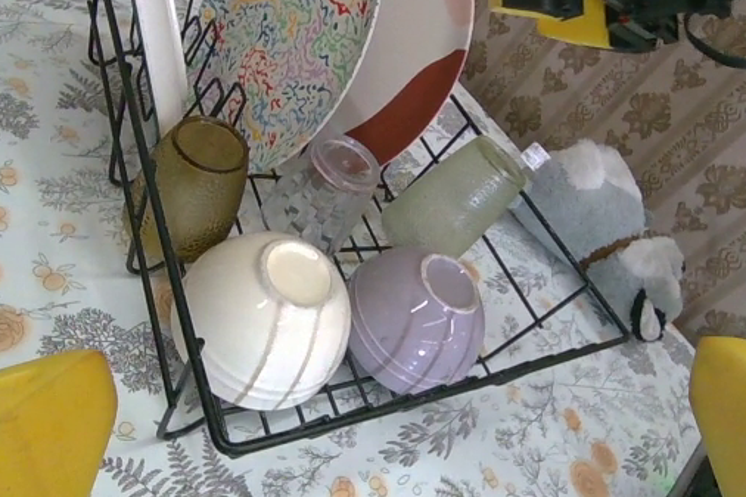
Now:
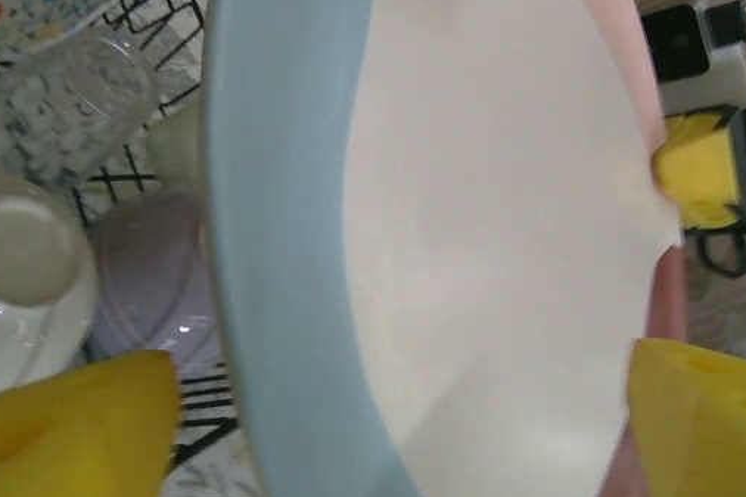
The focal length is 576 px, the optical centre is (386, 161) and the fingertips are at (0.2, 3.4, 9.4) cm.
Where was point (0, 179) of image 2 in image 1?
[282, 234]
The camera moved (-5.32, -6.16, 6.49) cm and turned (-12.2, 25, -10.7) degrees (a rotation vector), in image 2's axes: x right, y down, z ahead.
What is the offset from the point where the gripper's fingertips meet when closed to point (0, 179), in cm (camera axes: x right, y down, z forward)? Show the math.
Match in image 1: (282, 234)
Lens distortion: small
Corrected for the turn = (282, 234) rotated by (12.2, -25, 10.7) degrees = (-23, 60)
Disparity in y = 60 - 179 = -119 px
Pixels from centre = 60 - 161 = -101 px
Depth = (focal length * move down - pixels from centre * move ahead) / disparity = (576 * (-6.16) - (-101) * 6.49) / (-119) = (-3548.16 - (-655.49)) / (-119) = -2892.67 / (-119) = 24.3 cm
Right of the camera ~ -16.5 cm
Down from the camera ~ 0.8 cm
Offset = (right, down, depth) - fingertips = (-16.5, 0.8, 24.3) - (0.2, 3.4, 9.4) = (-16.7, -2.6, 14.9) cm
Between the fingers? no
